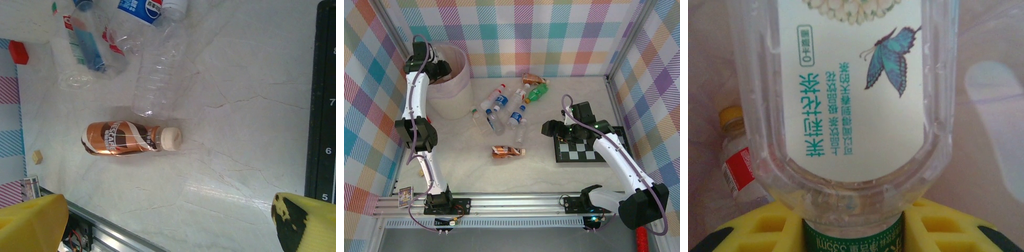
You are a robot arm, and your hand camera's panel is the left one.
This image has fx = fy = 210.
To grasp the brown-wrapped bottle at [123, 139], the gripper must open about 1.8 inches.
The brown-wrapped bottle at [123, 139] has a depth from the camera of 11.7 inches.
